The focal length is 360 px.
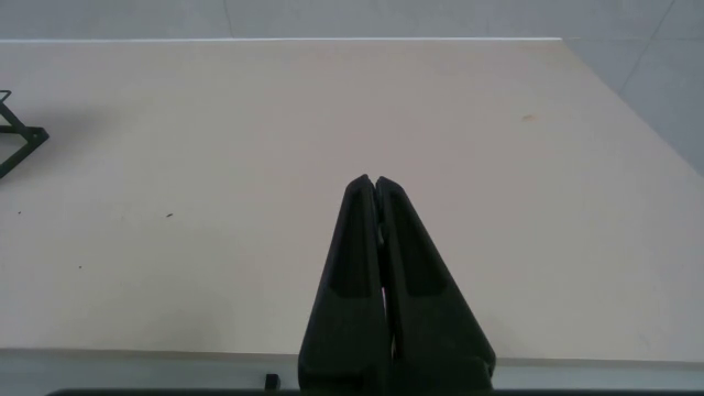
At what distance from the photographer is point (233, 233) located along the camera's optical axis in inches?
12.01

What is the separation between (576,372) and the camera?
241 millimetres

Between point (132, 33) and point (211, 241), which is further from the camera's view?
point (132, 33)

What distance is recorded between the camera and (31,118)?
0.426 metres

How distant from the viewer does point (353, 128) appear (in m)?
0.409

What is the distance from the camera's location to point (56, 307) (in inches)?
10.30

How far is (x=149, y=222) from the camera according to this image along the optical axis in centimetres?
31.2

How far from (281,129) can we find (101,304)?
0.236 metres

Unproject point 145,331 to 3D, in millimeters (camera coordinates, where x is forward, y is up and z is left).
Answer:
(248, -93, 141)

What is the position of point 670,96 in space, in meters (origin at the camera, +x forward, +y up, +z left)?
(0.742, 0.211, -0.671)

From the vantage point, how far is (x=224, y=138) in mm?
393

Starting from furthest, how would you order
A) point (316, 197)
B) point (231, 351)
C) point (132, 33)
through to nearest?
1. point (132, 33)
2. point (316, 197)
3. point (231, 351)

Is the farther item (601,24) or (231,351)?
(601,24)

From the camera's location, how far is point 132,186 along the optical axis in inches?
13.42

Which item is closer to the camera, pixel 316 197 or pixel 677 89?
pixel 316 197

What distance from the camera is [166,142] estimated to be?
388 millimetres

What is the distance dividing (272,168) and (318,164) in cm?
4.6

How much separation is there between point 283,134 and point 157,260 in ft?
0.598

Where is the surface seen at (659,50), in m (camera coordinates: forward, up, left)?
(0.676, 0.280, -0.590)

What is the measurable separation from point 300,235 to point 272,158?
0.106m

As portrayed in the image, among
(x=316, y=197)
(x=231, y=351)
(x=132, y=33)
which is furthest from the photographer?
(x=132, y=33)
